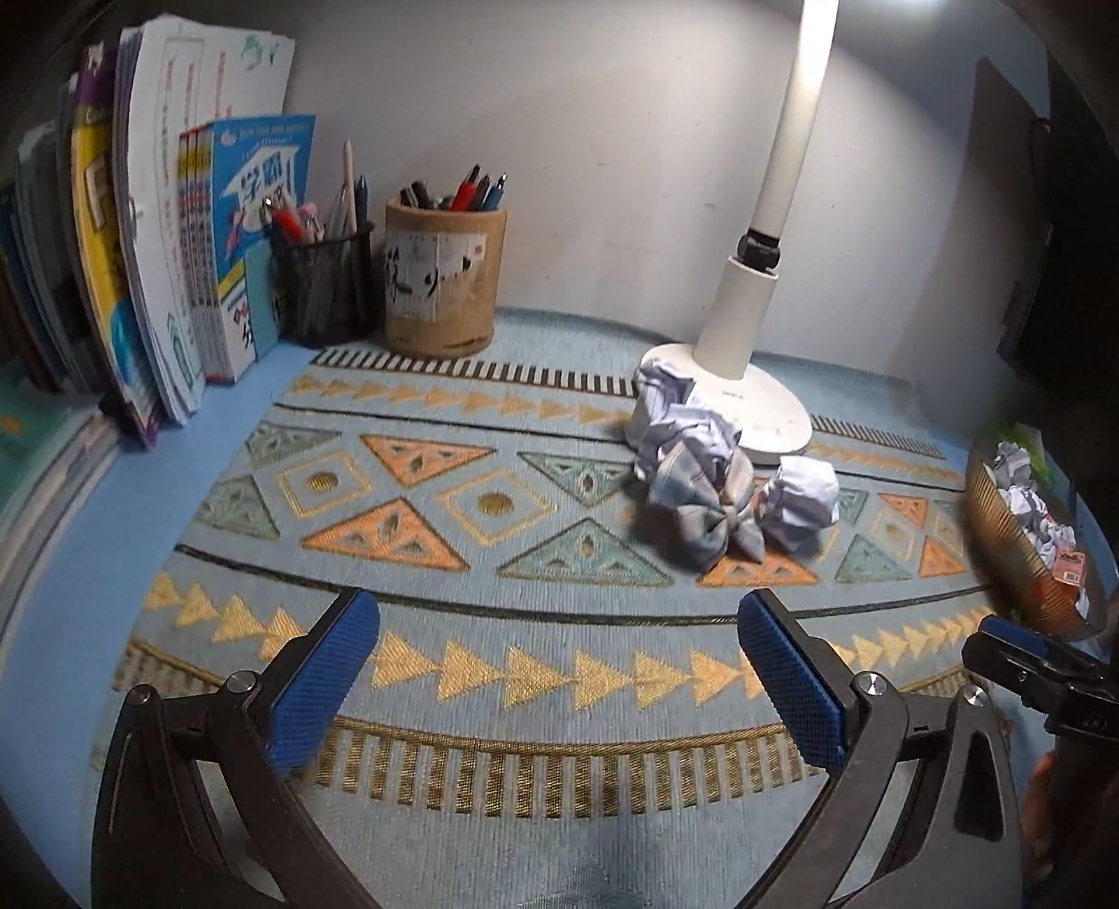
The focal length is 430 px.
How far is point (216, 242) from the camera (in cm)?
19.8
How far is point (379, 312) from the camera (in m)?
0.36
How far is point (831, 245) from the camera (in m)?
0.33
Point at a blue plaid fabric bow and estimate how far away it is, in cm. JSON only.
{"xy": [713, 516], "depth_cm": 20.9}
